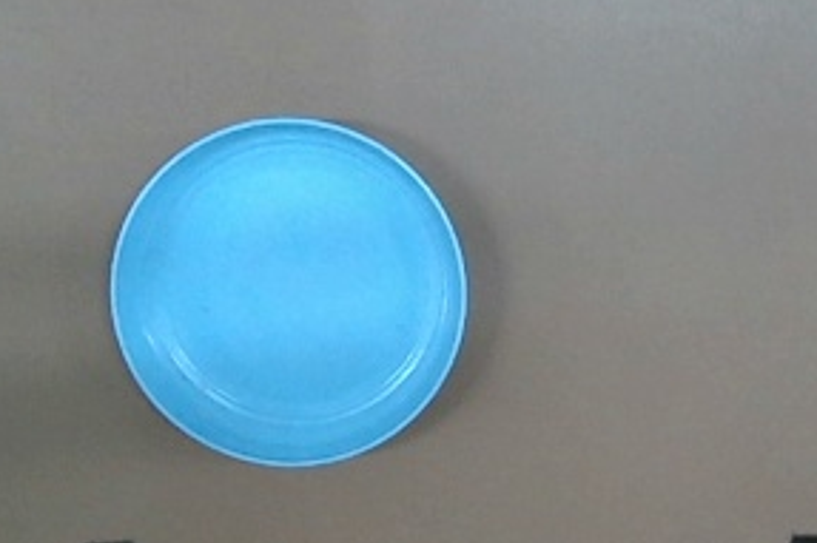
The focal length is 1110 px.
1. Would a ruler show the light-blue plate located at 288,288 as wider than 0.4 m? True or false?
False.
